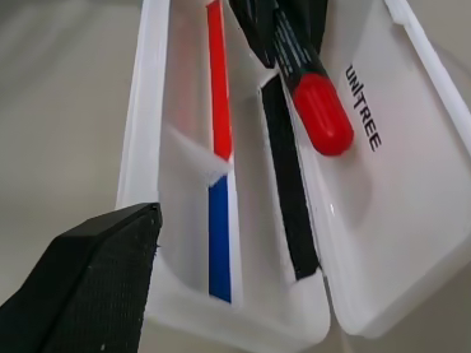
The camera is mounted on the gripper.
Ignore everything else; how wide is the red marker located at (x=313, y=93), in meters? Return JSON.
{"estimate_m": 0.015}
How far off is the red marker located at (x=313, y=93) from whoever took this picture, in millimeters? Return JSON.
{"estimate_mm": 185}
